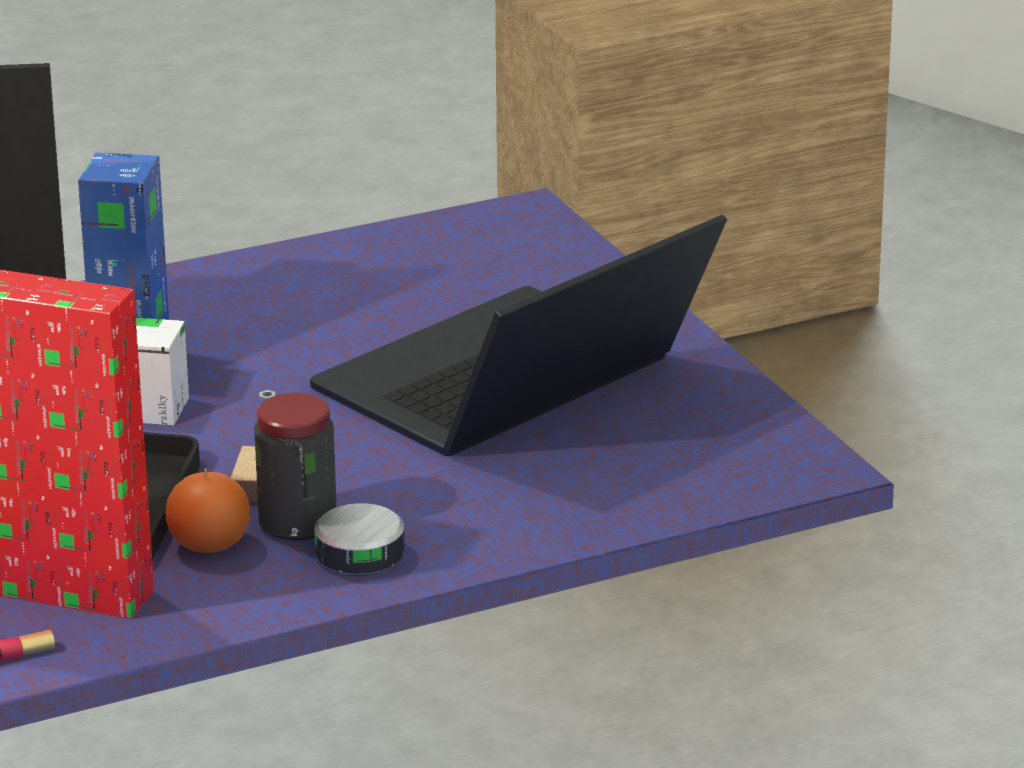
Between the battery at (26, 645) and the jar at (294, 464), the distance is 1ft.
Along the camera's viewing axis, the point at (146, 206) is 11ft out.
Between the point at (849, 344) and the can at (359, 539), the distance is 7ft.
